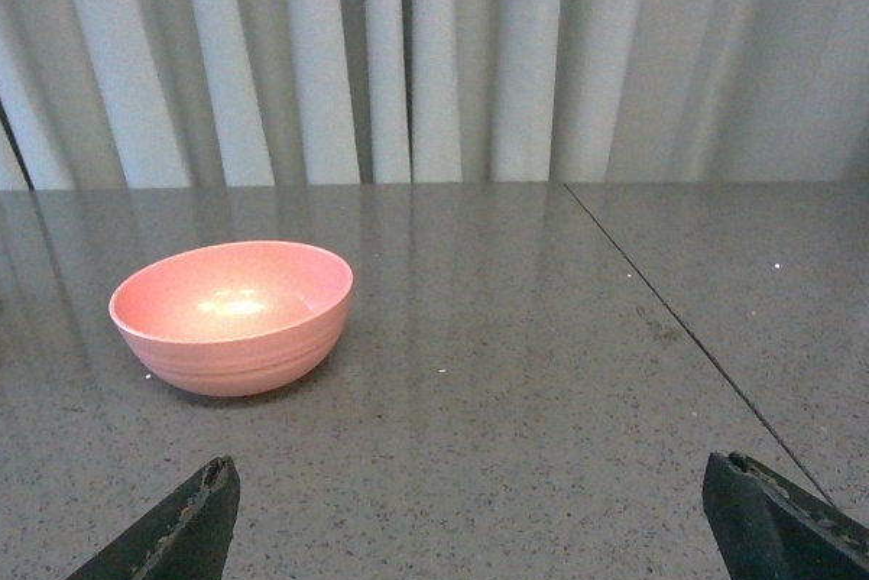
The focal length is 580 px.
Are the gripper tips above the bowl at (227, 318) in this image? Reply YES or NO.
NO.
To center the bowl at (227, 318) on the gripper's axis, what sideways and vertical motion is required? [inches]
It's 5.1 in to the left and 4.4 in down.
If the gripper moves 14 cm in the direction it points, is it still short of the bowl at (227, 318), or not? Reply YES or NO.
YES
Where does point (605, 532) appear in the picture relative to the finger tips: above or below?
In the picture, point (605, 532) is below the finger tips.
